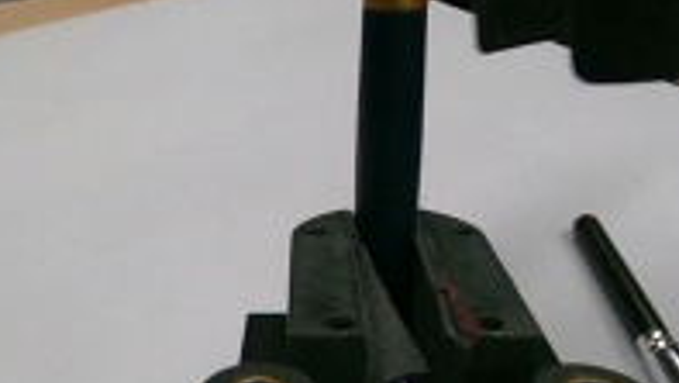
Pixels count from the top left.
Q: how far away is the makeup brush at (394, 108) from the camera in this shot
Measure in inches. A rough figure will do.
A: Depth: 3 inches.
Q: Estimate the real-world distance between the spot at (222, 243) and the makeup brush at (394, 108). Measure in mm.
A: Around 214 millimetres, point to point.
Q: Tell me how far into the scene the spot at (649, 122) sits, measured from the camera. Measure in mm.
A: Close to 443 millimetres.
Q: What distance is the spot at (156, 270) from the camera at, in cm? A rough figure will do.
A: Maybe 27 centimetres.
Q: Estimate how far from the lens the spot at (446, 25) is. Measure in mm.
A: About 543 millimetres.
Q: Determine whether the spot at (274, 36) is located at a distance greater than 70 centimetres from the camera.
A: no
